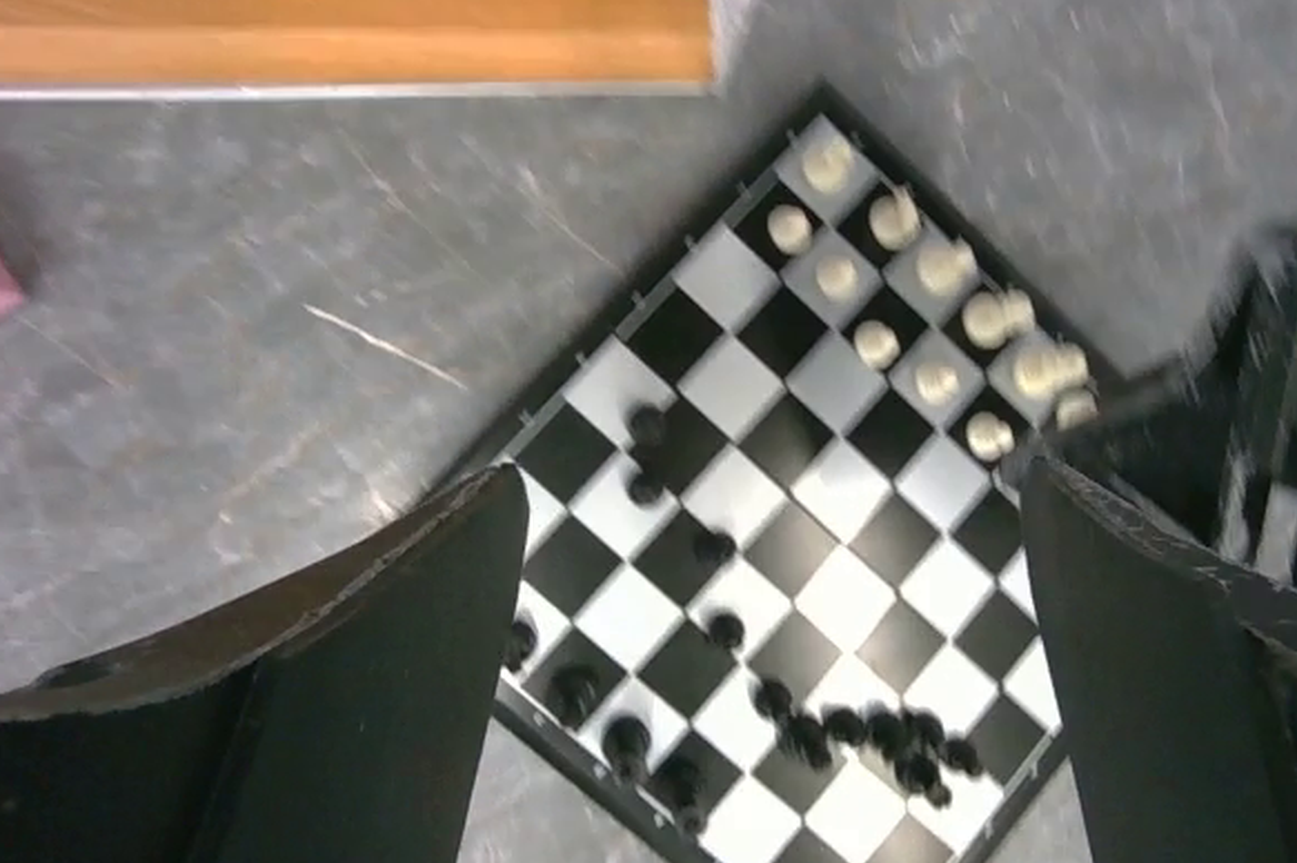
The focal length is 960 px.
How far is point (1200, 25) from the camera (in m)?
0.47
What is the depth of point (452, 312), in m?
0.39
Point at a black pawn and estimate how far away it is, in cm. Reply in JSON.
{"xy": [726, 628], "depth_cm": 38.6}
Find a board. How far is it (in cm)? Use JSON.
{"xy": [779, 594], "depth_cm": 39.7}
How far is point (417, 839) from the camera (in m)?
0.10
